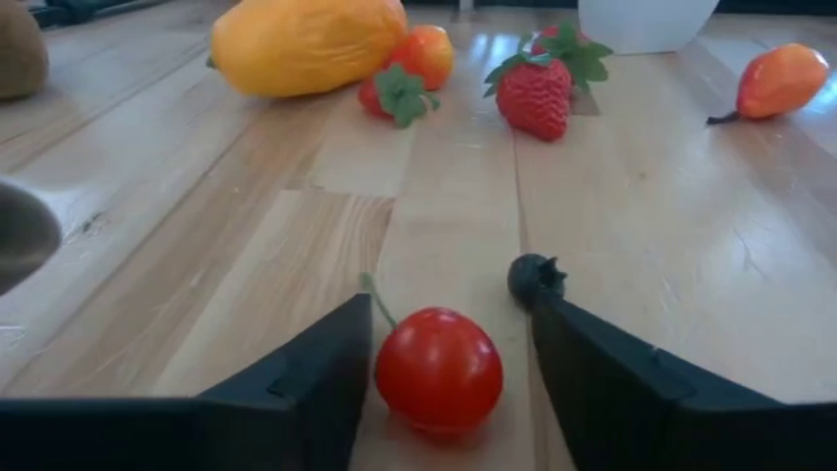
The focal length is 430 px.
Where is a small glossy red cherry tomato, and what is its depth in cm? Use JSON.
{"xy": [438, 370], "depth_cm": 8.6}
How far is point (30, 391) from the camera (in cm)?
10.3
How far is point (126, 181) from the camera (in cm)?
16.6
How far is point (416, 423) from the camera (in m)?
0.09
